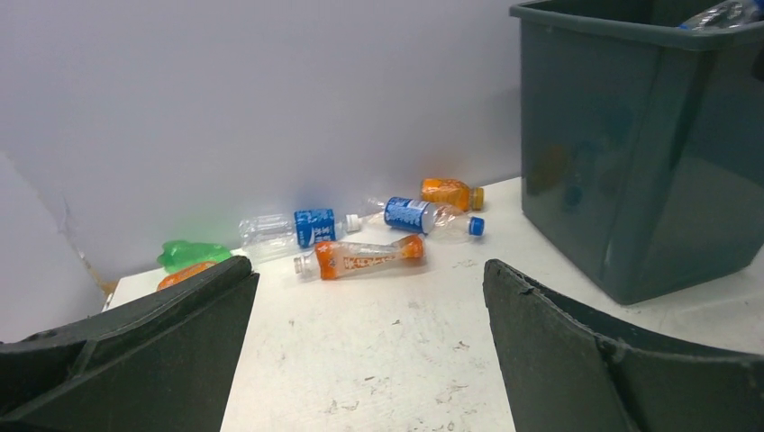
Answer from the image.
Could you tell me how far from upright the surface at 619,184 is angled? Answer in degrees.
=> 3 degrees
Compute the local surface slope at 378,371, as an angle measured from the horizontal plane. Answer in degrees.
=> 0 degrees
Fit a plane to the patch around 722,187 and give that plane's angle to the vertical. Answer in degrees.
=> 2 degrees
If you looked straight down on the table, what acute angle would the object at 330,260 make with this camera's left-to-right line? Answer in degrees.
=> 1 degree
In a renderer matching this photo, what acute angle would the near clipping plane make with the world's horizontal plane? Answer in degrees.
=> 56 degrees
